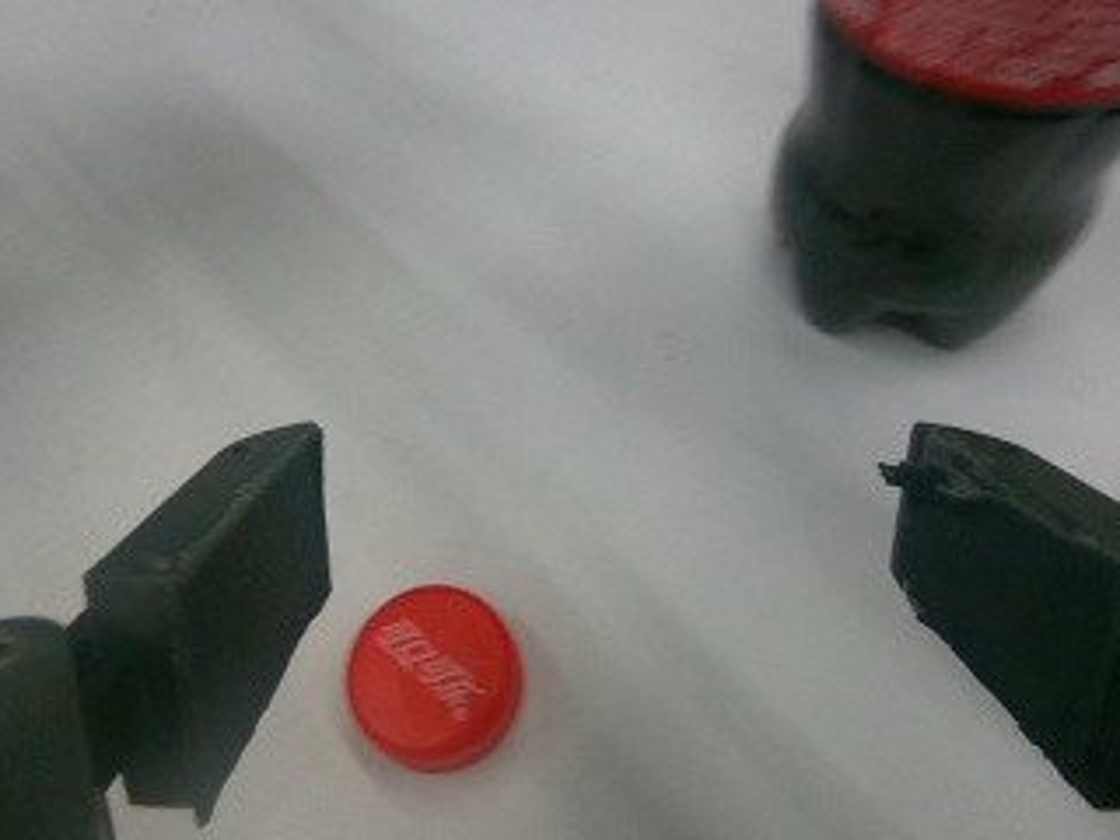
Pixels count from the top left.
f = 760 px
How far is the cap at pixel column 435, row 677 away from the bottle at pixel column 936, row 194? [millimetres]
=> 118 millimetres
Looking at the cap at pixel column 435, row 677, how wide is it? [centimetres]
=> 3.0 centimetres
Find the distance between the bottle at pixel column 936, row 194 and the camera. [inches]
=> 5.1 inches
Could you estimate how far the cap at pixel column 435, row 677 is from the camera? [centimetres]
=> 12.7 centimetres
